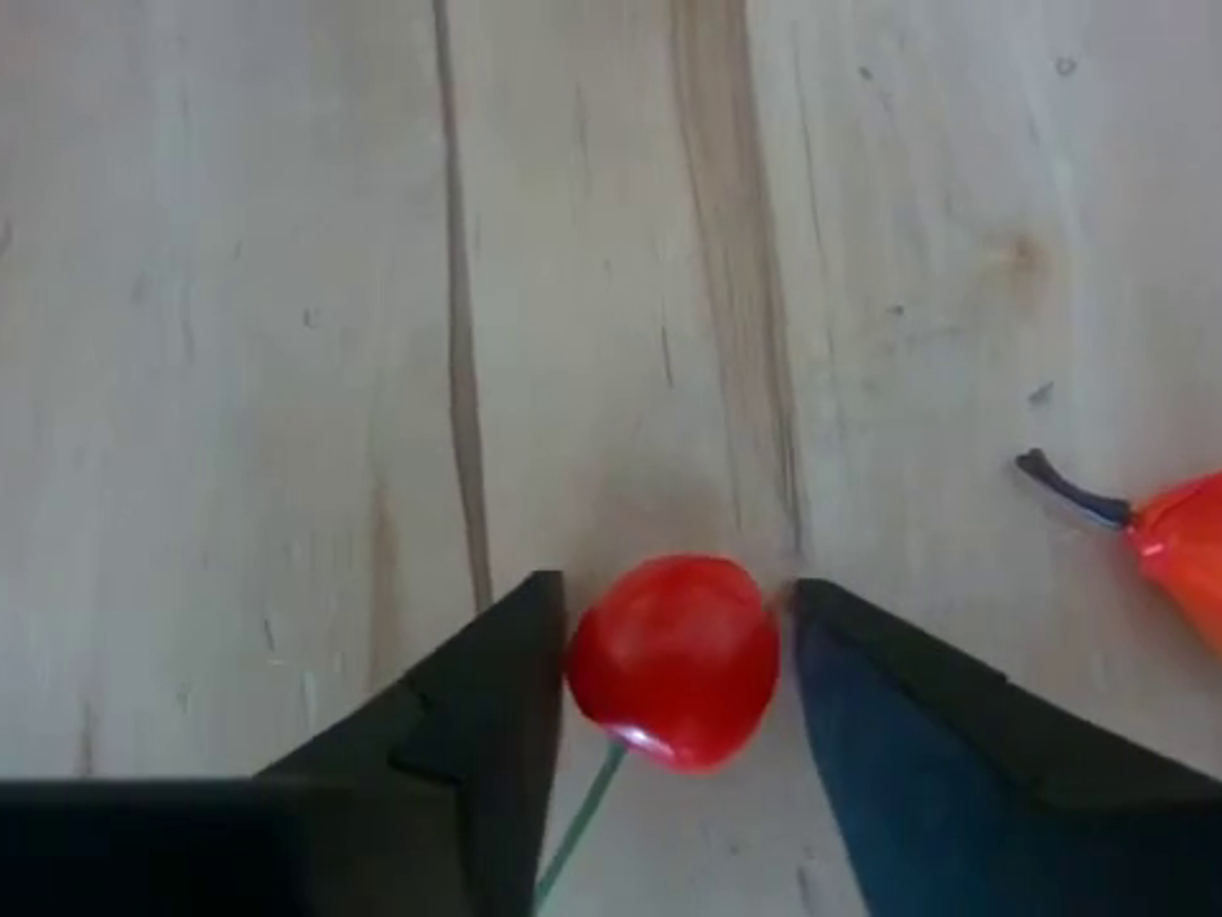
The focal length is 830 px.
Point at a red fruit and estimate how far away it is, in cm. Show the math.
Location: (675, 648)
Edge pixels: (633, 745), (725, 560)
Apparent span = √((725 - 633)² + (745 - 560)²) = 207 px
True span ≈ 2.2 cm
Depth = focal length × true span / apparent span = 830 × 2.2 / 207 = 8.8 cm
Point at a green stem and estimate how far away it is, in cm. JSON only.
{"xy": [579, 818], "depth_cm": 10.3}
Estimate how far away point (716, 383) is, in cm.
10.7
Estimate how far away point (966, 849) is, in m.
0.064
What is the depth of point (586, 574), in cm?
10.5
